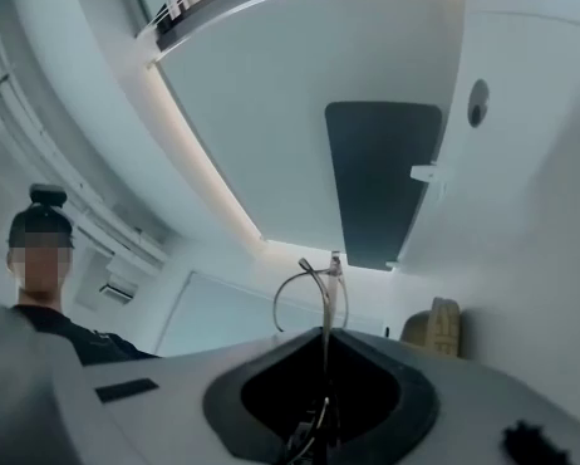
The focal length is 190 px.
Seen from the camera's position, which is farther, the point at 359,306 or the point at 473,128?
the point at 359,306

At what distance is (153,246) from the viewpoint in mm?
1689

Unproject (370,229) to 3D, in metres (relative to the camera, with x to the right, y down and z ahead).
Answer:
(0.287, -0.012, 0.630)

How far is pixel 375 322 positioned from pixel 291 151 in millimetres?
1005

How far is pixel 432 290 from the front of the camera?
0.985 feet

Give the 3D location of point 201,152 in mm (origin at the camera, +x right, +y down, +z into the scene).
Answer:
(-470, -408, 931)

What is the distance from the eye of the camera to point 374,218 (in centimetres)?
57.4

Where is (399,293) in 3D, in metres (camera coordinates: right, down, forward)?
(0.417, 0.240, 0.630)

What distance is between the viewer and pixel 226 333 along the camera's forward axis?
49.09 inches

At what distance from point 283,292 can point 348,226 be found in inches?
31.08

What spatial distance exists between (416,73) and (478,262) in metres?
0.447

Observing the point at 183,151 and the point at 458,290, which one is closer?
the point at 458,290

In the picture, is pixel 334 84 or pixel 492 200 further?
pixel 334 84

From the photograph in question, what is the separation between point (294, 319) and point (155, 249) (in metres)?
1.487

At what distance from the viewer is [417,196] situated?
43.4 cm

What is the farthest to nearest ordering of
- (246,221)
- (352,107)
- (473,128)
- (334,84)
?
(246,221) → (334,84) → (352,107) → (473,128)

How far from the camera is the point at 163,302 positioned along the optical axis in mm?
1556

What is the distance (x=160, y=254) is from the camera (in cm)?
175.4

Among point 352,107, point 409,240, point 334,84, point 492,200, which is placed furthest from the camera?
point 409,240

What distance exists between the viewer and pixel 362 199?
1.717 feet

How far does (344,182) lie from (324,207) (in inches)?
16.13

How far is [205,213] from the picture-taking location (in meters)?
1.127

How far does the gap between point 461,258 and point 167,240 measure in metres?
2.383
